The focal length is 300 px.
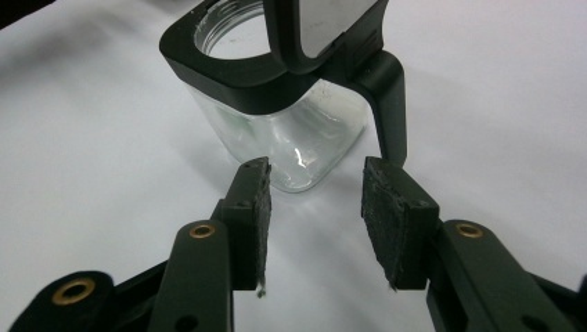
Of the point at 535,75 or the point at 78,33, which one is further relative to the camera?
the point at 78,33

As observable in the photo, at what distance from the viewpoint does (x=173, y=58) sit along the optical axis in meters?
0.119

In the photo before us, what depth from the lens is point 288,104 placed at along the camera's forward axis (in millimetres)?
108

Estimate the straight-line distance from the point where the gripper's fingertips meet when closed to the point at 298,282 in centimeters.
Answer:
5.7

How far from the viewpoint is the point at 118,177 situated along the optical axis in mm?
204

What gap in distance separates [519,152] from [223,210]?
0.157m

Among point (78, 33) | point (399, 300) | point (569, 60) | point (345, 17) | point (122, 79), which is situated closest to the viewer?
point (345, 17)

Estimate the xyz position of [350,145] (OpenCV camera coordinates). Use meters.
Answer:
(0.034, -0.012, 0.178)

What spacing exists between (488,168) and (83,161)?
0.263m

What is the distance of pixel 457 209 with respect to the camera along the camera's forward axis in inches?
5.66

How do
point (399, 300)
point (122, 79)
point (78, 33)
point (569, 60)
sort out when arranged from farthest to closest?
point (78, 33) → point (122, 79) → point (569, 60) → point (399, 300)

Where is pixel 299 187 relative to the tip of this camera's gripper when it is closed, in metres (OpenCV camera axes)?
(-0.005, 0.006, 0.057)

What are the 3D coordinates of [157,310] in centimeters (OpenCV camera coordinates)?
(-2.2, 2.4, 4.9)

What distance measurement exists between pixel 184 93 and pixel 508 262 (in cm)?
23.5

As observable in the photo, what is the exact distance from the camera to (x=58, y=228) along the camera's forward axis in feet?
0.623

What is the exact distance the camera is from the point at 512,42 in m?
0.196

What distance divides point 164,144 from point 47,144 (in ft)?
0.361

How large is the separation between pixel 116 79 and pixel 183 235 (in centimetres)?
26.4

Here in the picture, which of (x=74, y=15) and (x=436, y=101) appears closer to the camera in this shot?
(x=436, y=101)

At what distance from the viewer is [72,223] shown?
19.0cm

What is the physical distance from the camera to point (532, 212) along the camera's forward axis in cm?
13.6

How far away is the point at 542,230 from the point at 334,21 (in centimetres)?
13.0

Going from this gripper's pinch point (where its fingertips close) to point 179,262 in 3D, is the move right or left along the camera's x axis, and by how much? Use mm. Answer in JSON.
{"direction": "left", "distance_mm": 31}

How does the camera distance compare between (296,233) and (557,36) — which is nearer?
(296,233)

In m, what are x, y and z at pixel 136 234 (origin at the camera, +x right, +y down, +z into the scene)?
(-0.092, 0.040, 0.175)

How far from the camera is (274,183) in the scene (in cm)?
17.4

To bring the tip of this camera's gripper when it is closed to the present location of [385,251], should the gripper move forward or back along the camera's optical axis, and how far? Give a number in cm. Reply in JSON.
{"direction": "back", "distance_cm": 3.0}
